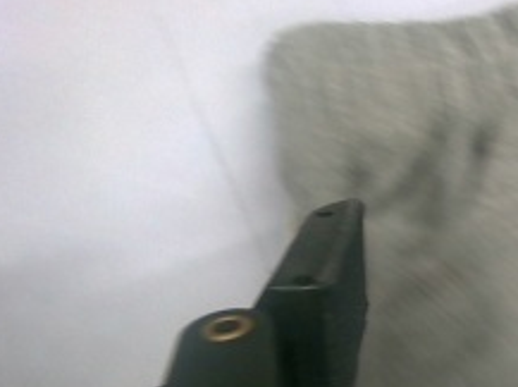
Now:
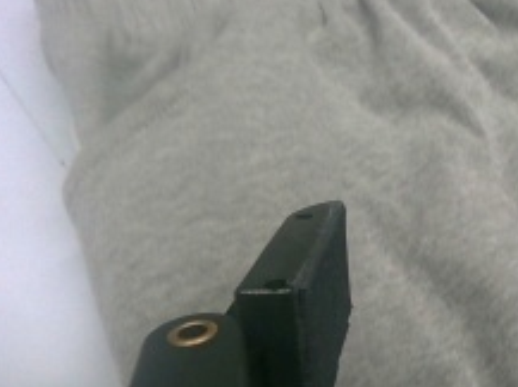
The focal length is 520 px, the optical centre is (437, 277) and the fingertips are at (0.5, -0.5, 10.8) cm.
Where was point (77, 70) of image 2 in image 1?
[310, 176]
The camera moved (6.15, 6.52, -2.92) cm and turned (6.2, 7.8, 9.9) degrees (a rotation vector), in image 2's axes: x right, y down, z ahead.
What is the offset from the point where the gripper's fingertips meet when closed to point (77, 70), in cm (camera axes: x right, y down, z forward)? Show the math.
In image 1: (310, 176)
Lens distortion: small
Without the rotation = (310, 176) rotated by (-6.2, -7.8, -9.9) degrees = (223, 260)
Disparity in y = 260 − 70 = 190 px
Pixels from centre = 260 − 277 = -17 px
Depth = (focal length × move down − pixels from centre × move ahead) ÷ disparity = (520 × 6.52 − (-17) × (-2.92)) ÷ 190 = (3390.4 − 49.64) ÷ 190 = 3340.76 ÷ 190 = 17.6 cm
Right of the camera = (x − centre x) × depth ÷ focal length = (77 − 437) × 17.6 ÷ 520 = -12.2 cm
Down from the camera = (y − centre y) × depth ÷ focal length = (70 − 277) × 17.6 ÷ 520 = -7.0 cm
Offset = (right, down, depth) − fingertips = (-12.2, -7.0, 17.6) − (0.5, -0.5, 10.8) = (-12.7, -6.5, 6.8) cm
Is that point where the fingertips would close? no
